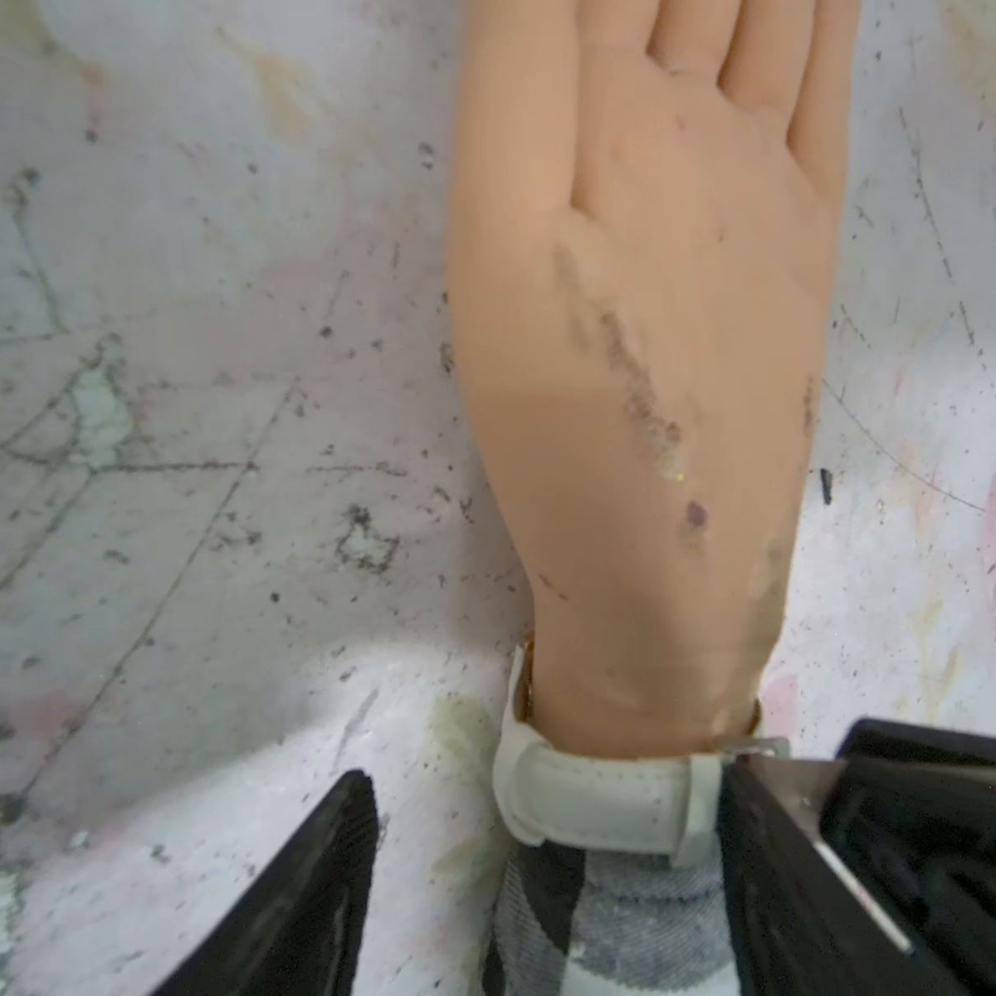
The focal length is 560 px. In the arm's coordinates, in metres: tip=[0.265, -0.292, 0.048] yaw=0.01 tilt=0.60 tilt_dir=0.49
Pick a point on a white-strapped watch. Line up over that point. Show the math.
White-strapped watch: pixel (641, 807)
Where the gripper would land: (545, 802)
Offset right in the image: about 0.012 m
Offset up in the image: about 0.002 m
Image right, in the arm's axes = (cos(yaw), sin(yaw)) = (cos(0.01), sin(0.01)) = (1.000, 0.010)
Image up, in the arm's axes = (-sin(yaw), cos(yaw)) = (-0.010, 1.000)
Move = offset right * image right + offset up * image up = 0.012 * (1.000, 0.010) + 0.002 * (-0.010, 1.000) = (0.012, 0.002) m
Target = tip + move = (0.265, -0.292) + (0.012, 0.002) = (0.277, -0.290) m
Distance to move = sqrt(0.012^2 + 0.002^2) = 0.012 m
Lined up already (within 0.02 m)? 0.012 < 0.02, so yes
